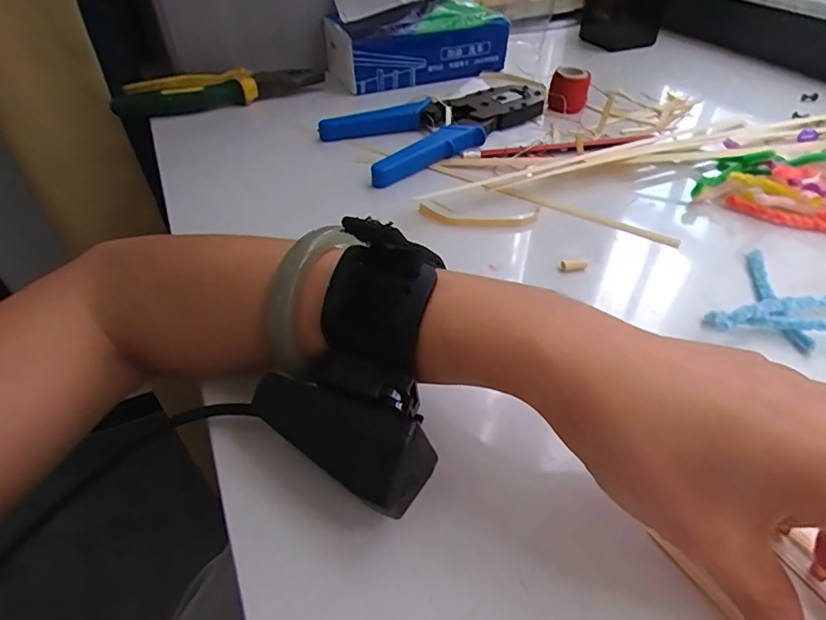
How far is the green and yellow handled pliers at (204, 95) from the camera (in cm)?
49.9
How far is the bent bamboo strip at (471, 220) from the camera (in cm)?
34.5
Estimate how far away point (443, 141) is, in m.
0.430
